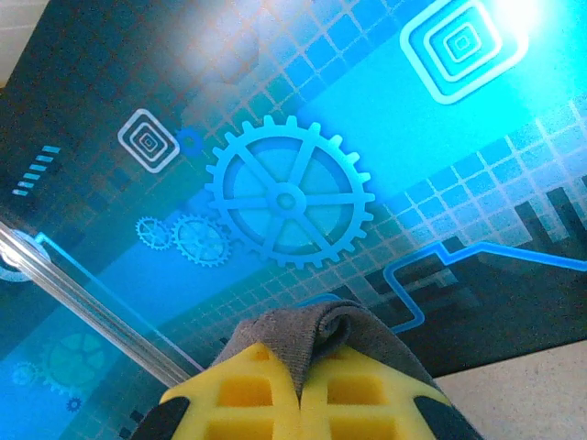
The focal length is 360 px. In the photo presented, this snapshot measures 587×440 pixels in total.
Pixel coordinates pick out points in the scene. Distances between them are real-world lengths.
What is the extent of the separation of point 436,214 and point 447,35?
9.70 inches

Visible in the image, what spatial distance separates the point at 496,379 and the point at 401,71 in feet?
1.860

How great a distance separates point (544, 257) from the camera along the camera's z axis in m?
0.540

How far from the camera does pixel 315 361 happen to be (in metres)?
0.076

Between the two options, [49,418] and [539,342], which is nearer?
[539,342]

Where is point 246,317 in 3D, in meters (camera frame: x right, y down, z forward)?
(-0.107, 0.206, 0.787)

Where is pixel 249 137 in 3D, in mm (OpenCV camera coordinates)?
(-70, -132, 551)

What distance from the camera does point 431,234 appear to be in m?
0.567

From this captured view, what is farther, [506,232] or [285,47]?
[506,232]

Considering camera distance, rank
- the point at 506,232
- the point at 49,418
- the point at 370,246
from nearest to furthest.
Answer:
1. the point at 506,232
2. the point at 370,246
3. the point at 49,418

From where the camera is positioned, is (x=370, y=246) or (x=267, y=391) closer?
(x=267, y=391)

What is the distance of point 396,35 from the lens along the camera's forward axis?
42.9cm

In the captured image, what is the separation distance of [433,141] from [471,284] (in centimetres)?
26.4

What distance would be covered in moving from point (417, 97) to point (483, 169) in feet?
0.452

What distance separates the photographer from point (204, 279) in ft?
2.471

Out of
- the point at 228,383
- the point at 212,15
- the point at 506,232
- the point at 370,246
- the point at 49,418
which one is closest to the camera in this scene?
the point at 228,383

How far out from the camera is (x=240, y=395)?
0.071 m

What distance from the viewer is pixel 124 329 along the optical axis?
90.6 cm

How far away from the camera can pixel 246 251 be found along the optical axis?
2.240ft

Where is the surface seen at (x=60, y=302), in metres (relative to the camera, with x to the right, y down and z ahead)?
(-0.561, 0.187, 0.849)

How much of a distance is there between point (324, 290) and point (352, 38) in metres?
0.433

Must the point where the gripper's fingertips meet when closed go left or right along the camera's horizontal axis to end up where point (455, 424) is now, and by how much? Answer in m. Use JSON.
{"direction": "right", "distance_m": 0.023}

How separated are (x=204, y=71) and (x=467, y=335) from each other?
0.632 metres

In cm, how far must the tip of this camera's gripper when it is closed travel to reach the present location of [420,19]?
44.5

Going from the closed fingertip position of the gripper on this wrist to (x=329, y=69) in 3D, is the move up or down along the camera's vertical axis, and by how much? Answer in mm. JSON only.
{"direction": "up", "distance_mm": 237}

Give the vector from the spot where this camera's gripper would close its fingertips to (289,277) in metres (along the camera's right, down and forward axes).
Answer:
(-0.012, 0.069, 0.600)

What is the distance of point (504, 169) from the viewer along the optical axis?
0.485m
